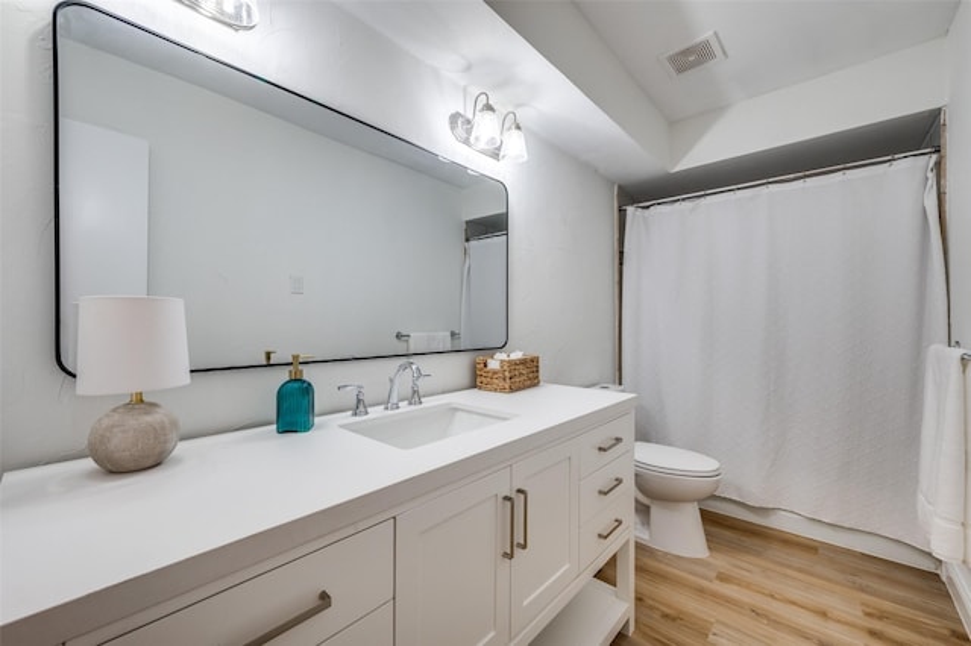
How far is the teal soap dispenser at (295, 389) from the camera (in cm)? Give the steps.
Opposite edges: (295, 354), (295, 433)
Actual size ≈ 19.8 cm
Size in pixels = 433 − 354 = 79 px
Focal length ≈ 390 px
Distance = focal length × actual size ÷ size in pixels = 390 × 19.8 ÷ 79 = 97.7 cm
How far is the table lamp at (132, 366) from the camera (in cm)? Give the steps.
Opposite edges: (132, 296), (132, 472)
Actual size ≈ 31.8 cm
Size in pixels = 472 − 296 = 176 px
Distance = focal length × actual size ÷ size in pixels = 390 × 31.8 ÷ 176 = 70.5 cm
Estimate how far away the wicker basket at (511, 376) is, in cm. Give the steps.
Opposite edges: (475, 375), (540, 373)
Actual size ≈ 26.7 cm
Size in pixels = √((540 − 475)² + (375 − 373)²) = 65 px
Distance = focal length × actual size ÷ size in pixels = 390 × 26.7 ÷ 65 = 160.2 cm
